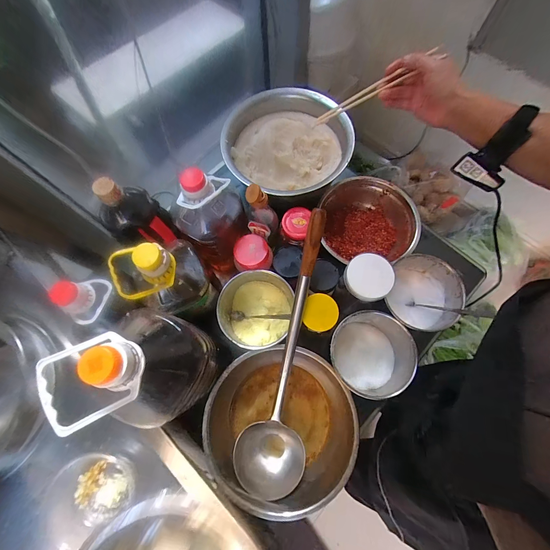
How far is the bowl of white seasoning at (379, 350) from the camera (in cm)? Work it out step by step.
Edge pixels: (372, 310), (373, 400)
Physical span ≈ 17.8 cm
Apparent span = √((373 - 372)² + (400 - 310)²) = 90 px
Focal length ≈ 280 px
Depth = focal length · physical span / apparent span = 280 · 17.8 / 90 = 55.4 cm
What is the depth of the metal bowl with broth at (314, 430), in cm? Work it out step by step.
Edge pixels: (280, 345), (280, 522)
Physical span ≈ 34.0 cm
Apparent span = 522 - 345 = 177 px
Depth = focal length · physical span / apparent span = 280 · 34.0 / 177 = 53.8 cm
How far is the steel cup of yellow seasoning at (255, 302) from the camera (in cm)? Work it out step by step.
Edge pixels: (255, 270), (255, 350)
Physical span ≈ 16.9 cm
Apparent span = 350 - 270 = 80 px
Depth = focal length · physical span / apparent span = 280 · 16.9 / 80 = 59.1 cm
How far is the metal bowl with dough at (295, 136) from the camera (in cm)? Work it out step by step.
Edge pixels: (220, 142), (355, 142)
Physical span ≈ 31.9 cm
Apparent span = 355 - 220 = 135 px
Depth = focal length · physical span / apparent span = 280 · 31.9 / 135 = 66.2 cm
